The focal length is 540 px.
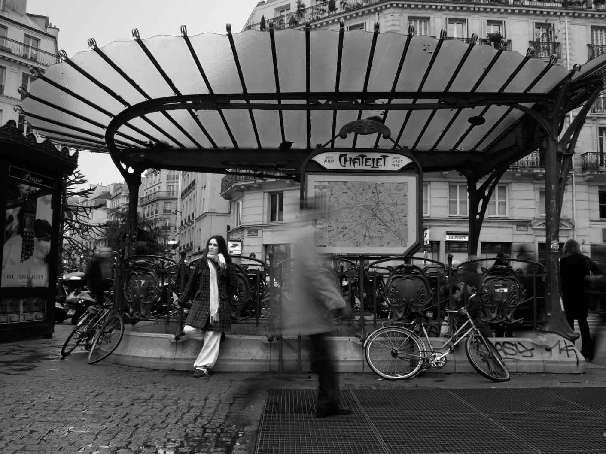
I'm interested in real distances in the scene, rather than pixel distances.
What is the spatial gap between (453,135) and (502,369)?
5.14 meters

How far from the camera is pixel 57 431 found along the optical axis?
15.4 feet

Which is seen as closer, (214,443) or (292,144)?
(214,443)

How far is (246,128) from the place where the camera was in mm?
10154

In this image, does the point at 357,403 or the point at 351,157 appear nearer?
the point at 357,403

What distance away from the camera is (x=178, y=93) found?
817cm

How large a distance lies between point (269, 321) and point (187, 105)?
350cm

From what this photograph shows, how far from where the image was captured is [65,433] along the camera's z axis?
15.2ft

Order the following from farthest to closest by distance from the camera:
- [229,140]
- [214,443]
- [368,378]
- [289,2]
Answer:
[289,2] > [229,140] > [368,378] > [214,443]

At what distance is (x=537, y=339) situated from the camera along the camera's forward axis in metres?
7.69

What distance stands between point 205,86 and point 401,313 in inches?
175

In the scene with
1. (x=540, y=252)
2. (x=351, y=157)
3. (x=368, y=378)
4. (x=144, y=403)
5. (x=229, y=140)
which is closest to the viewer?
(x=144, y=403)

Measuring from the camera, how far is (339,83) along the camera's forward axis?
8.02m

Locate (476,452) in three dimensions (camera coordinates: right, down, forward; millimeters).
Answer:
(1348, 1750, 4173)

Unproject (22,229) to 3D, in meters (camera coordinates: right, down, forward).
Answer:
(-5.65, 0.06, 11.19)

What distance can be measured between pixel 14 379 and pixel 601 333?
827cm

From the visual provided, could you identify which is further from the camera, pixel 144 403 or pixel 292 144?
pixel 292 144

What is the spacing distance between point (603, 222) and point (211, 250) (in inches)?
1275

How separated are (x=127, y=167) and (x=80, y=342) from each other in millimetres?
3485

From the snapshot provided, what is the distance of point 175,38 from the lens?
6.99 meters

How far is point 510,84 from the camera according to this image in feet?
26.6

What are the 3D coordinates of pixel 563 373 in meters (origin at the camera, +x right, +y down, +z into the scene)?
(3.63, 2.05, 7.45)

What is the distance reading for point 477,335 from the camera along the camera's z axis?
6989mm
